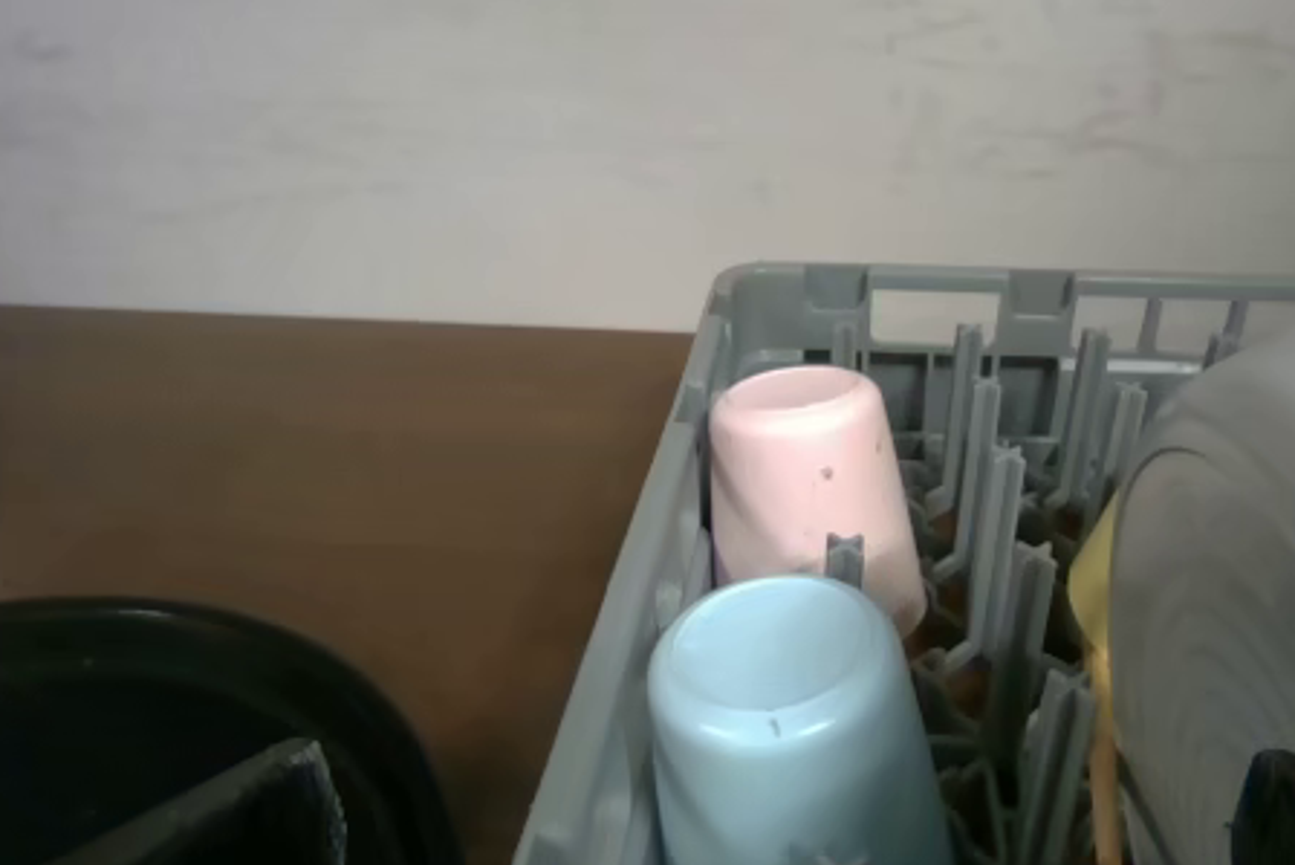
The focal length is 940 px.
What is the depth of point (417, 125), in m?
0.583
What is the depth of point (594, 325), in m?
0.636
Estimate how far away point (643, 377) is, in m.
0.576
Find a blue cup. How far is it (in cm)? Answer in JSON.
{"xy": [790, 773], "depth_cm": 18.8}
